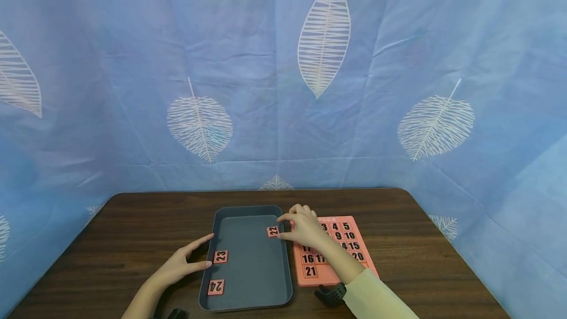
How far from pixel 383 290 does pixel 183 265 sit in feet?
1.28

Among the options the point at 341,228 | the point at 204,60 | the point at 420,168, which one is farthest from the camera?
the point at 420,168

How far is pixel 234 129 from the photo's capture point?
57.9cm

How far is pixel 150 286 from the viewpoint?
1.311 ft

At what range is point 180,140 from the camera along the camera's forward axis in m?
0.58

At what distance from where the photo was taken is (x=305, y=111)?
0.55m

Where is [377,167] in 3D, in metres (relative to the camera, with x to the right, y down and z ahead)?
(0.331, 0.029, 0.695)

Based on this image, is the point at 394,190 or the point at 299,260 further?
the point at 394,190

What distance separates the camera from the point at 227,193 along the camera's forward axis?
2.426ft

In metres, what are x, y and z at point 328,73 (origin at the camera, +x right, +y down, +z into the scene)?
(0.116, -0.219, 0.482)

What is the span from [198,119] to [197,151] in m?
0.11

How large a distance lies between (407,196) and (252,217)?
20.87 inches

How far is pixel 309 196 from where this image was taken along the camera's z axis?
696 mm

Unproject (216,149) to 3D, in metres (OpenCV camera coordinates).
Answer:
(-0.176, -0.035, 0.616)

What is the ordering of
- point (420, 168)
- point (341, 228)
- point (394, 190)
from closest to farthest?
point (341, 228)
point (420, 168)
point (394, 190)

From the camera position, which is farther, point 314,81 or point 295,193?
point 295,193

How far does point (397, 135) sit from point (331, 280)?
0.46 m

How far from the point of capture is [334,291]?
403 mm

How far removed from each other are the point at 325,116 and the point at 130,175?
610 millimetres

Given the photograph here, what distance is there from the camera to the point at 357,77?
1.633 ft

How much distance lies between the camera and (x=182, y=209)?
2.139ft

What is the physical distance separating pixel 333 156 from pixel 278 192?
9.21 inches

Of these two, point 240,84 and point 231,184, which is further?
point 231,184
